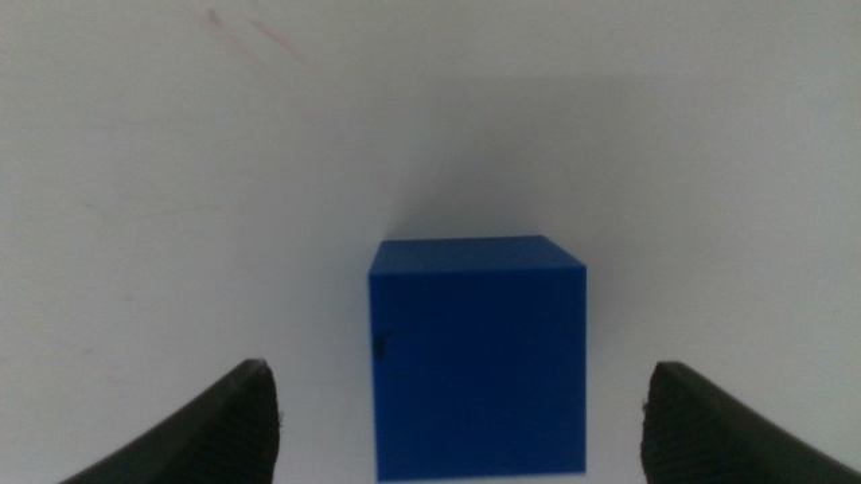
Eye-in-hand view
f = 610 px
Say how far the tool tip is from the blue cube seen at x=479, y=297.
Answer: 2.8 centimetres.
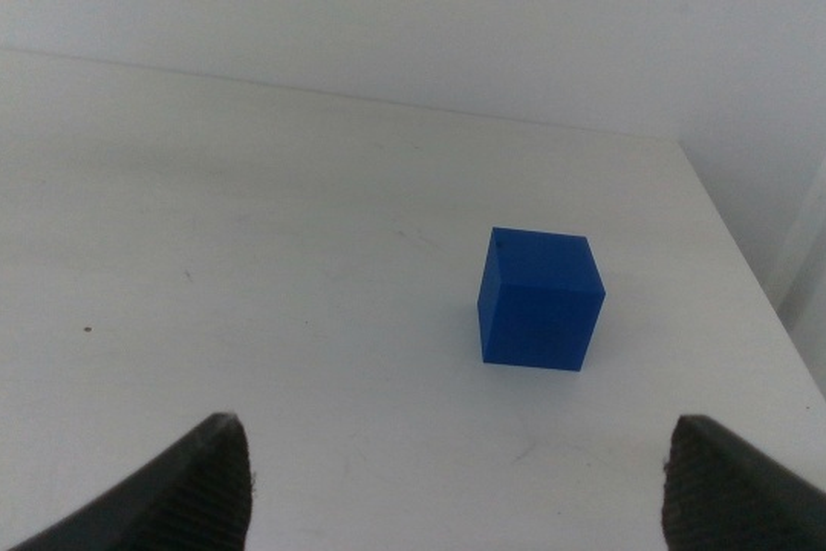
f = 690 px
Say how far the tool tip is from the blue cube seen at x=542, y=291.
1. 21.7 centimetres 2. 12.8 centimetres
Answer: 1
